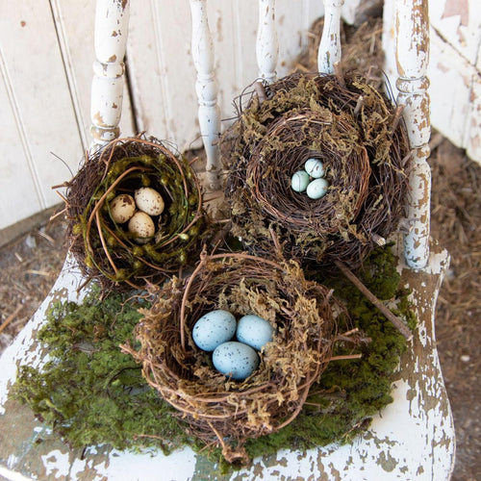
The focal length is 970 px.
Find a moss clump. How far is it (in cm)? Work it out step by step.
Pixel: (146, 419)
Opposite edges: (13, 391), (397, 359)
Span in pixels = √((397 - 13)² + (391 - 359)²) = 385 px
Real span ≈ 32.6 cm
Depth = focal length · real span / span in pixels = 970 · 32.6 / 385 = 82.1 cm
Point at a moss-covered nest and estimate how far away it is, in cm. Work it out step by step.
Pixel: (278, 358)
Opposite edges: (176, 408), (309, 281)
Span in pixels = √((309 - 176)² + (408 - 281)²) = 184 px
Real span ≈ 14.7 cm
Depth = focal length · real span / span in pixels = 970 · 14.7 / 184 = 77.5 cm
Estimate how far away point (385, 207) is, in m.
0.840
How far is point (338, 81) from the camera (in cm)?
85.4
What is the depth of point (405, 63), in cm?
83.5
